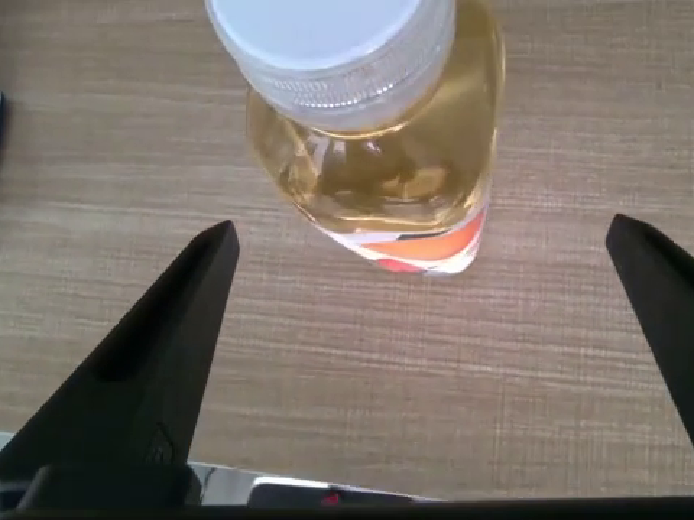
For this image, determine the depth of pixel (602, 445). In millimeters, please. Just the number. 205
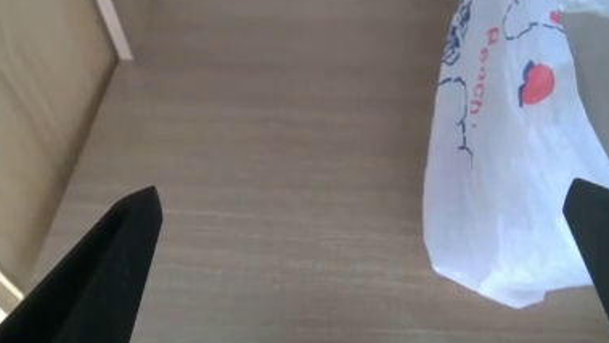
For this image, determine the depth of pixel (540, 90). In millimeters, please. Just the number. 332
